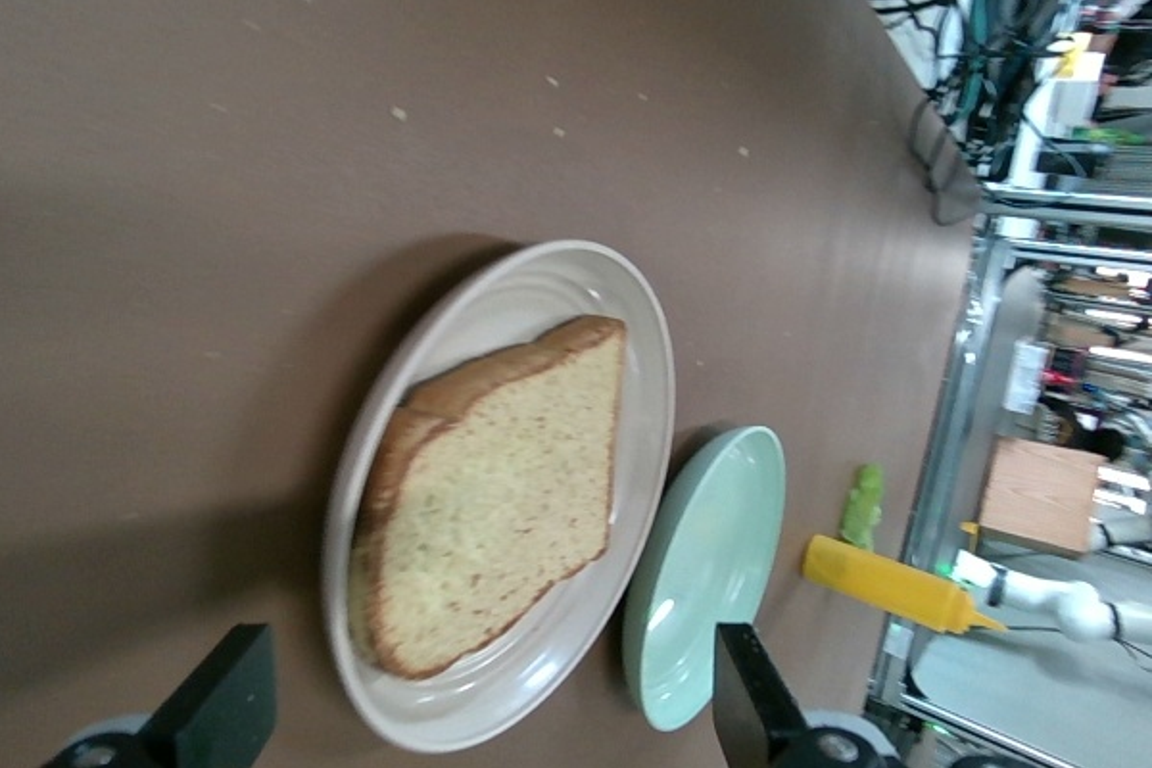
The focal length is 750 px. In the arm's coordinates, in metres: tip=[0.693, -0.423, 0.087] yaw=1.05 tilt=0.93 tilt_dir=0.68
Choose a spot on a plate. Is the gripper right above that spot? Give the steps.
Plate: pixel (484, 697)
Spot straight below the gripper: (265, 500)
Gap right in the picture ≈ 0.070 m
Gap up in the picture ≈ -0.127 m
Picture right, in the arm's axes = (cos(yaw), sin(yaw)) = (cos(1.05), sin(1.05)) = (0.498, 0.867)
Picture up, in the arm's axes = (-sin(yaw), cos(yaw)) = (-0.867, 0.498)
Move = gap right × picture right + gap up × picture up = 0.070 × (0.498, 0.867) + (-0.127) × (-0.867, 0.498) = (0.145, -0.003) m
Target = tip + move = (0.693, -0.423) + (0.145, -0.003) = (0.838, -0.426) m
Length of the move = √(0.145² + (-0.003)²) = 0.145 m
Lined up (within 0.02 m)? 0.145 ≥ 0.02, so no
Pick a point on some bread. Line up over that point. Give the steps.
Bread: pixel (500, 504)
Spot straight below the gripper: (265, 500)
Gap right in the picture ≈ 0.076 m
Gap up in the picture ≈ -0.032 m
Picture right, in the arm's axes = (cos(yaw), sin(yaw)) = (cos(1.05), sin(1.05)) = (0.498, 0.867)
Picture up, in the arm's axes = (-sin(yaw), cos(yaw)) = (-0.867, 0.498)
Move = gap right × picture right + gap up × picture up = 0.076 × (0.498, 0.867) + (-0.032) × (-0.867, 0.498) = (0.066, 0.050) m
Target = tip + move = (0.693, -0.423) + (0.066, 0.050) = (0.759, -0.373) m
Length of the move = √(0.066² + 0.050²) = 0.083 m
Lined up already (within 0.02 m)? 0.083 ≥ 0.02, so no
